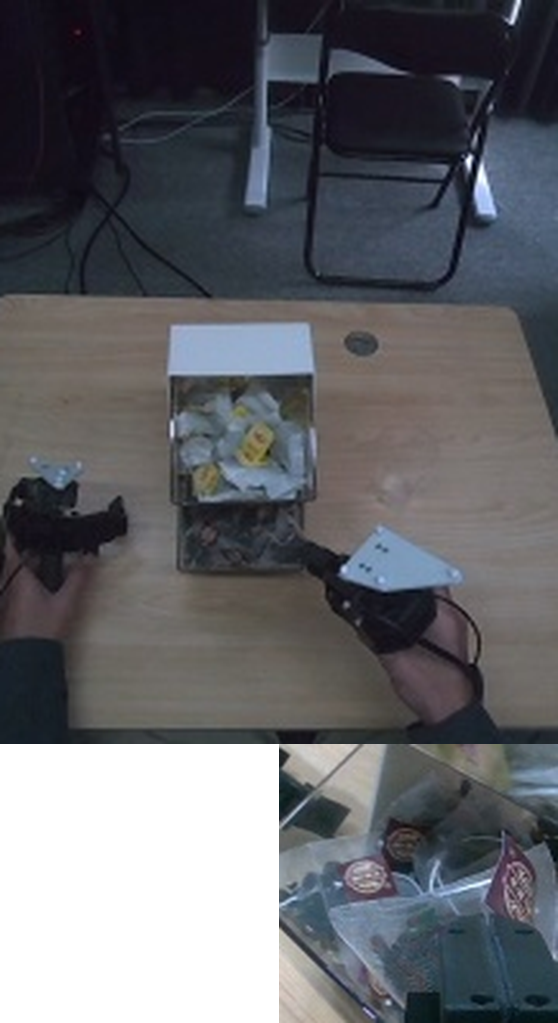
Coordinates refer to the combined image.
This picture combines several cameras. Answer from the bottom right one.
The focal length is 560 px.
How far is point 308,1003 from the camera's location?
262mm

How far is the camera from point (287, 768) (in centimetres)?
43.2

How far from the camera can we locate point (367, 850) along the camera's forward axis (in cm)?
23.0

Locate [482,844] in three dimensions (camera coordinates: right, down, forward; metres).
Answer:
(0.024, -0.014, 0.210)

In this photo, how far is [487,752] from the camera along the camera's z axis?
14.9cm

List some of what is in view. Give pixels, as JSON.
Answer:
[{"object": "tea bag", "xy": [400, 945]}]

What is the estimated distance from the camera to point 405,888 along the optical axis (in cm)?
22.2

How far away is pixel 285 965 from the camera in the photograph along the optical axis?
279 millimetres

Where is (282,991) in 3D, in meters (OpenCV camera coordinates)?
(-0.065, 0.052, 0.266)

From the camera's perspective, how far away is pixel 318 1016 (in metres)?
0.256

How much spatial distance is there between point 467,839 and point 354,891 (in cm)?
4.8

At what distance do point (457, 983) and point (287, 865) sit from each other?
0.479 ft

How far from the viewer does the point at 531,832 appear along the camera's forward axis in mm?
205
